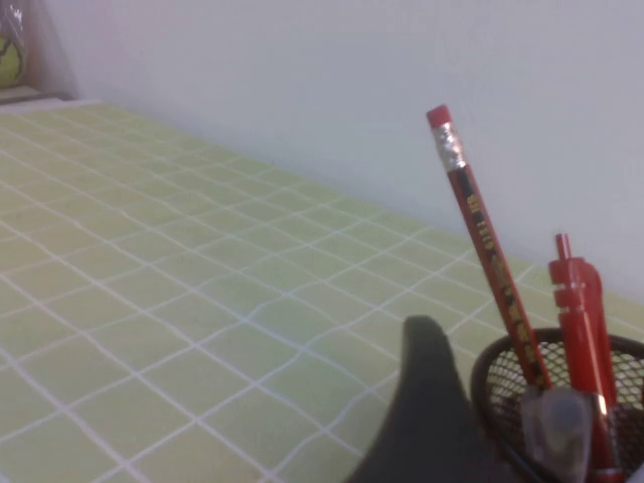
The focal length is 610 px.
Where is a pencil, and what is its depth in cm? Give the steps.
Position in the image: (483, 242)
Endpoints: (434, 107), (541, 389)
Apparent size = √((541 − 434)² + (389 − 107)²) = 302 px
Physical size ≈ 9.9 cm
Depth = focal length × physical size ÷ apparent size = 610 × 9.9 ÷ 302 = 20.0 cm
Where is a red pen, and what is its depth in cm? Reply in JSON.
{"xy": [579, 301], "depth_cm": 20.8}
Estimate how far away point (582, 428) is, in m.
0.180
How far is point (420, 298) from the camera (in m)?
0.437
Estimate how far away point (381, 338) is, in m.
0.384
